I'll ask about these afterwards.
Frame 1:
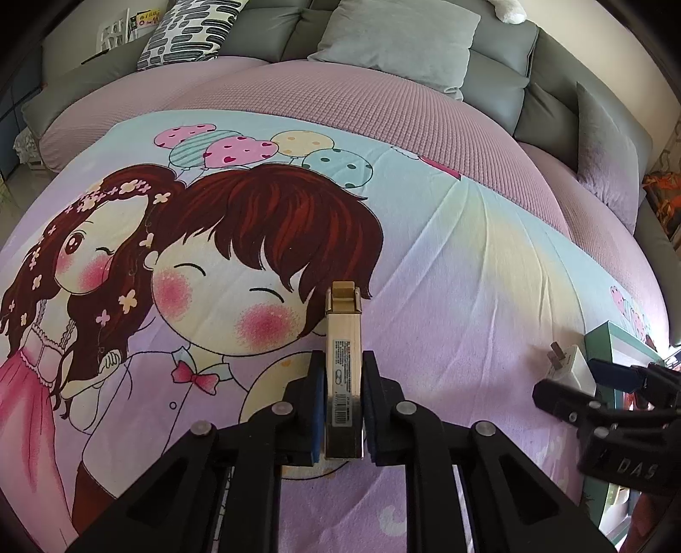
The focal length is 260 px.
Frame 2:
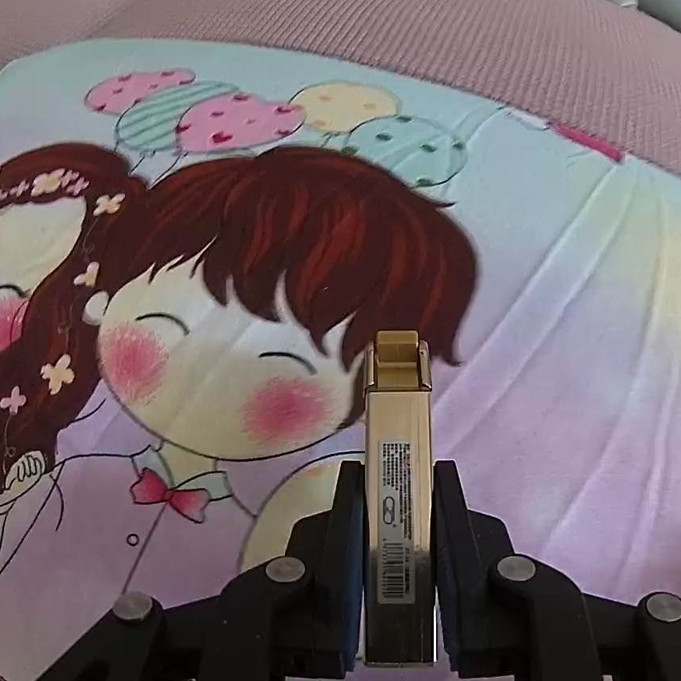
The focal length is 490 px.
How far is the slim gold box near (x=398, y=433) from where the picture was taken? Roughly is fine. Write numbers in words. Eleven centimetres.
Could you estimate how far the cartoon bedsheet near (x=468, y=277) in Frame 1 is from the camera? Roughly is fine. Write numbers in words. Sixteen centimetres.
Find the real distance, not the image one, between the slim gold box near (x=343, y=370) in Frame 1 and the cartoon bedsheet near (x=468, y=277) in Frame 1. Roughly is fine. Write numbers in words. Eleven centimetres.
